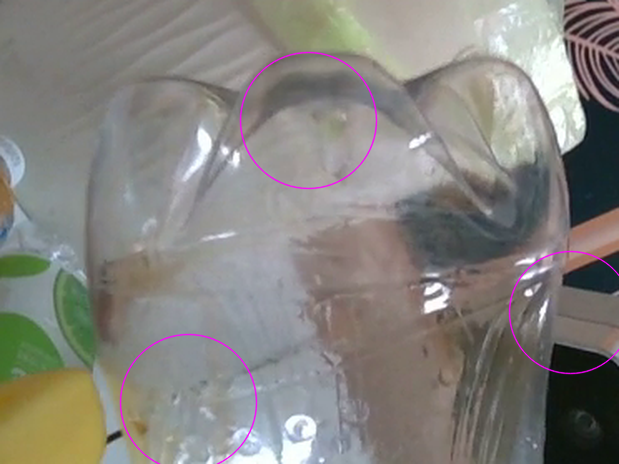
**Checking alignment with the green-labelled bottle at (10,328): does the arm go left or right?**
left

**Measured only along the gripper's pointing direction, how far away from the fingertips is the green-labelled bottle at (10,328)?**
~5.0in

